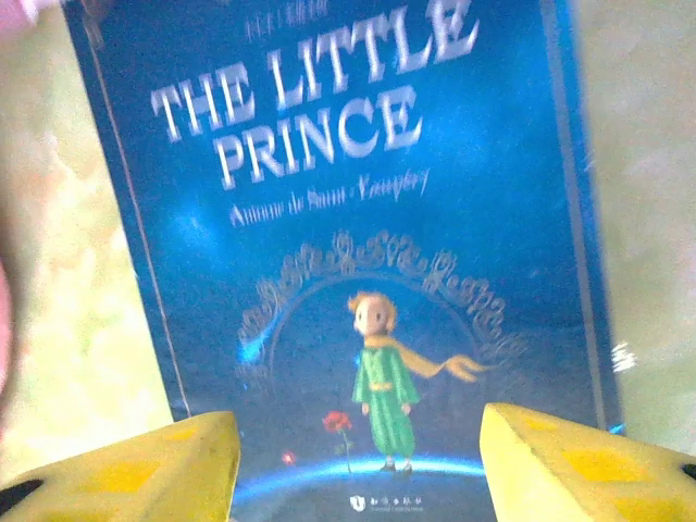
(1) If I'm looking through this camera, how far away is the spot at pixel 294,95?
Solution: It's about 12.3 centimetres away.
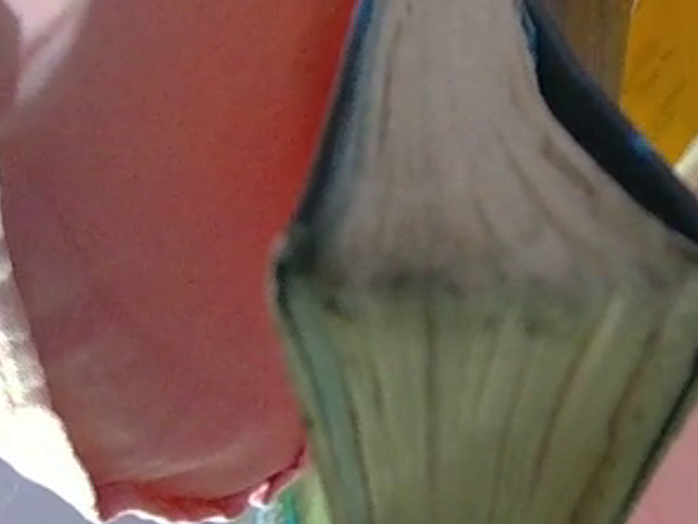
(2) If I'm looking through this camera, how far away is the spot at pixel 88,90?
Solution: It's about 18.9 centimetres away.
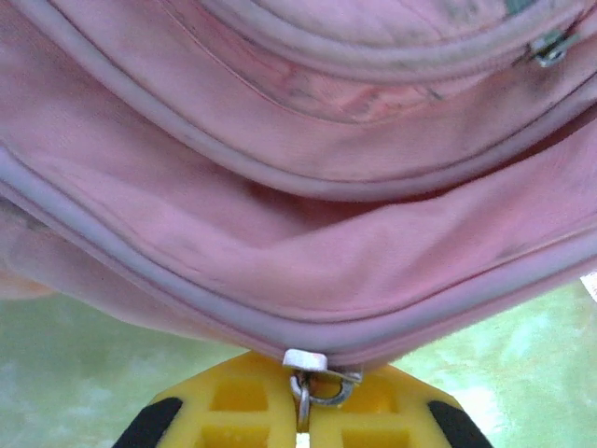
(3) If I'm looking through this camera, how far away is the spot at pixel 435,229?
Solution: It's about 8.0 centimetres away.
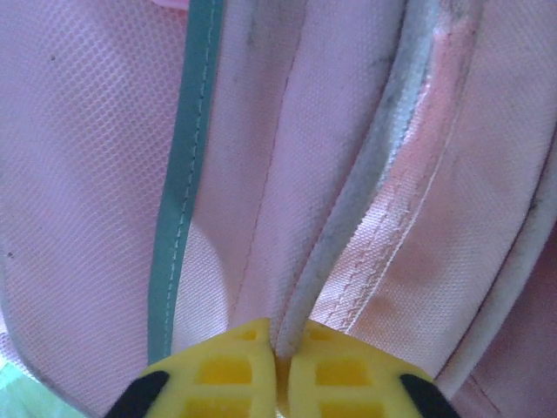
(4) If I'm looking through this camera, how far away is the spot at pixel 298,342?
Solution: It's about 7.4 centimetres away.
